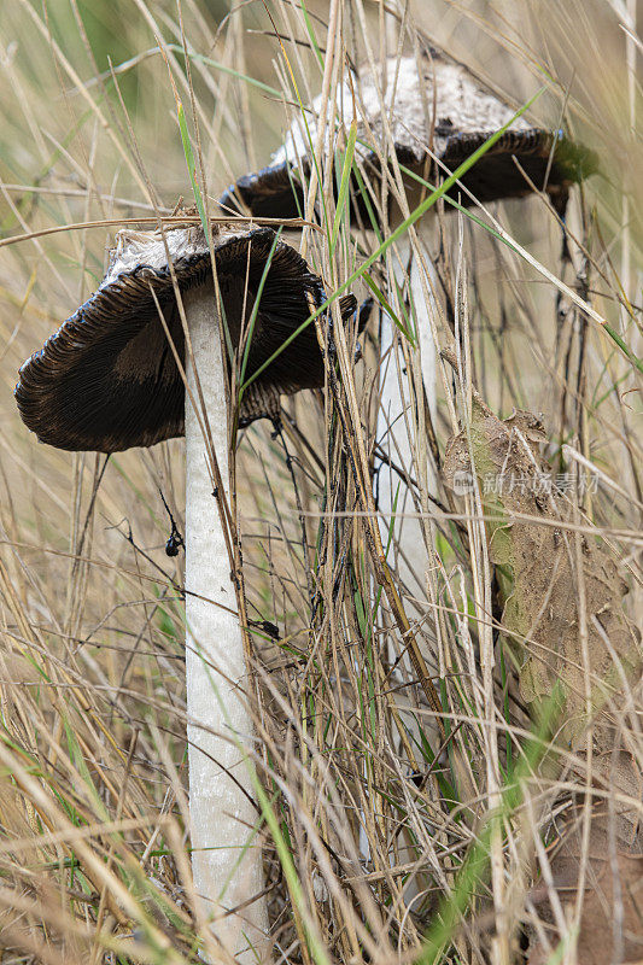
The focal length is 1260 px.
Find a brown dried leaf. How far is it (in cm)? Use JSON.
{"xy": [545, 568], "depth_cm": 34.2}
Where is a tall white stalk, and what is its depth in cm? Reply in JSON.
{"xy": [217, 670], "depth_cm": 32.3}
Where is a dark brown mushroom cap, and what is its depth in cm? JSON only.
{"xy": [415, 134], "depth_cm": 42.4}
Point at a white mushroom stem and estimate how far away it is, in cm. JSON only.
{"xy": [399, 431], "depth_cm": 45.2}
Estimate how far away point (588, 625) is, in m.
0.336
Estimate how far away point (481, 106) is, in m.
0.437
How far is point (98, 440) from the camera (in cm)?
40.2
